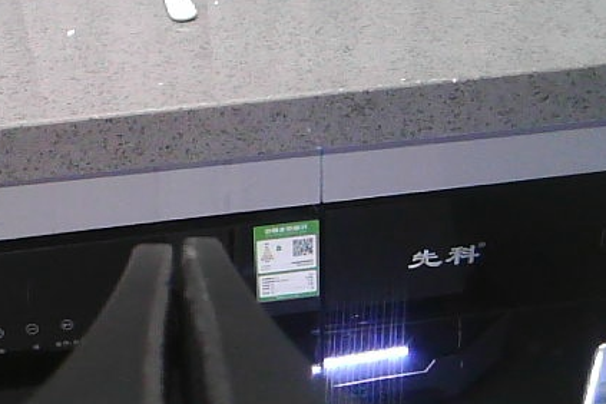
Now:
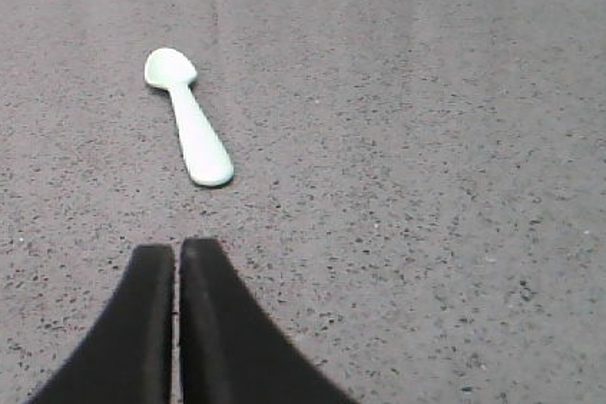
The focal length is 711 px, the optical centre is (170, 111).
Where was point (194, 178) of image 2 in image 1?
[172, 17]
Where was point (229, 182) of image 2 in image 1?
[194, 19]
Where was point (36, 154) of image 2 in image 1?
[73, 12]
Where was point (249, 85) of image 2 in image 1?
out of view
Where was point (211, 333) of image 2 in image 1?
on the gripper
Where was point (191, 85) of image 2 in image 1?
out of view
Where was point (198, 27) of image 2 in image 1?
out of view
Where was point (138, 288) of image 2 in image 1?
on the gripper
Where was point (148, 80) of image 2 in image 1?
out of view
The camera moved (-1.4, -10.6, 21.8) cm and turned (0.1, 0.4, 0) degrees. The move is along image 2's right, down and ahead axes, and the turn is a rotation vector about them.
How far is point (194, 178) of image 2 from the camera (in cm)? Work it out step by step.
Same point in image 1: (172, 17)
Lens distortion: small
Without the rotation = (172, 17) rotated by (-0.1, -0.4, 0) degrees = (167, 18)
Parallax in y = 18 - 178 = -160 px
Pixels from centre = 18 - 111 = -93 px
Depth = (focal length * move down - pixels from centre * move ahead) / parallax = (711 * (-10.6) - (-93) * 21.8) / (-160) = (-7536.6 - (-2027.4)) / (-160) = -5509.2 / (-160) = 34.4 cm
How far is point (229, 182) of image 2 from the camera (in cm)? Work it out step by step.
Same point in image 1: (194, 19)
Lens distortion: small
Without the rotation = (194, 19) rotated by (-0.1, -0.4, 0) degrees = (189, 20)
Parallax in y = 20 - 182 = -162 px
Pixels from centre = 20 - 111 = -91 px
Depth = (focal length * move down - pixels from centre * move ahead) / parallax = (711 * (-10.6) - (-91) * 21.8) / (-162) = (-7536.6 - (-1983.8)) / (-162) = -5552.8 / (-162) = 34.3 cm
